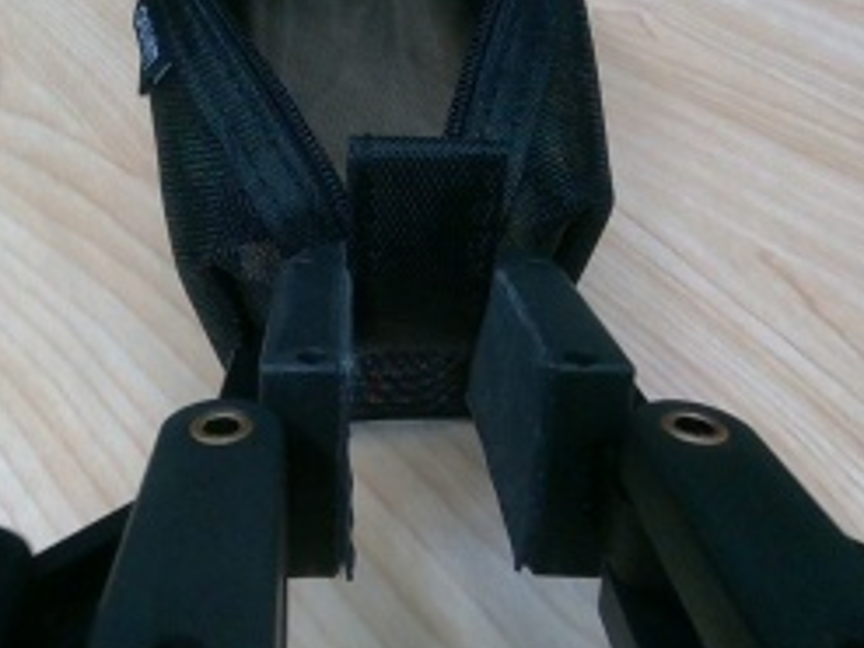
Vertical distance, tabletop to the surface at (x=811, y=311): 0.0 in.
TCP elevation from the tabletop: 2.0 in.
